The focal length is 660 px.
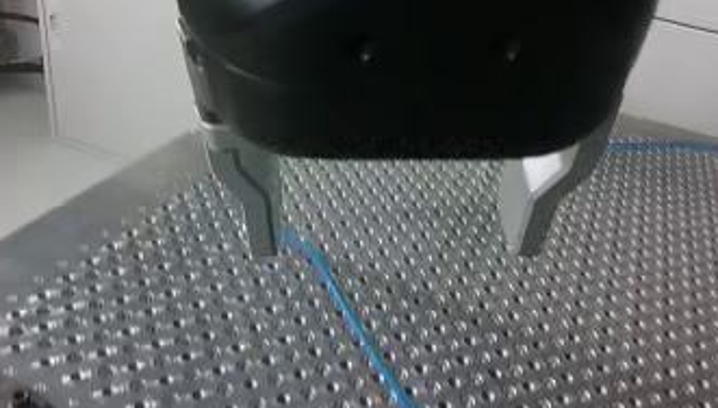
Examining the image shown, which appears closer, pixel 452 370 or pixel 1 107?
pixel 452 370

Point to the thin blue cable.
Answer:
(356, 324)

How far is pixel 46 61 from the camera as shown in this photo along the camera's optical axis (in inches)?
69.26

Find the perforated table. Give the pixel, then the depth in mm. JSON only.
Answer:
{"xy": [636, 341], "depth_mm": 440}

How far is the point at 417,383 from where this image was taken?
375mm

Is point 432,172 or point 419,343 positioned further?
point 432,172

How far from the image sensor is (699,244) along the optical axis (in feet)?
1.847

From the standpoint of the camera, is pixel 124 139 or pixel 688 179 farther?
pixel 124 139

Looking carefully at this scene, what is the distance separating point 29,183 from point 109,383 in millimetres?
1527

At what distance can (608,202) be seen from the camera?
60.1cm

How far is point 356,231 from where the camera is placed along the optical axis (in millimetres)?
500

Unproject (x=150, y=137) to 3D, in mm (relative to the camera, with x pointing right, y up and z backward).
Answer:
(-551, 175, -1736)

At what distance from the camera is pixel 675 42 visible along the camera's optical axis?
3.831 ft

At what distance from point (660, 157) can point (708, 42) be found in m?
0.568

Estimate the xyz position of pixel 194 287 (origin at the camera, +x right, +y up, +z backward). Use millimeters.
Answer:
(-105, -53, -417)

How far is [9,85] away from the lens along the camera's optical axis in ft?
6.935

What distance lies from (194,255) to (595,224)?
33.4 cm

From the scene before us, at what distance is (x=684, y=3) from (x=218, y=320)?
1.172m

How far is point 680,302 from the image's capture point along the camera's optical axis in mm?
485
